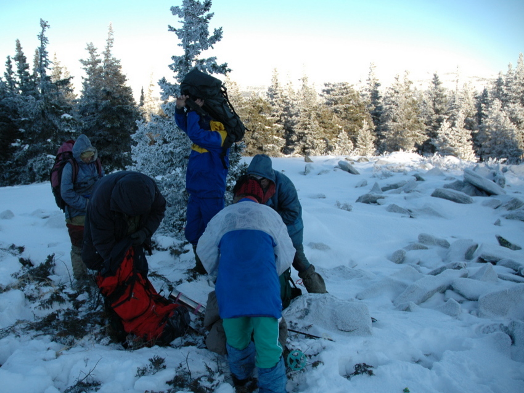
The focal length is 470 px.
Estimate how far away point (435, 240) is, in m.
5.330
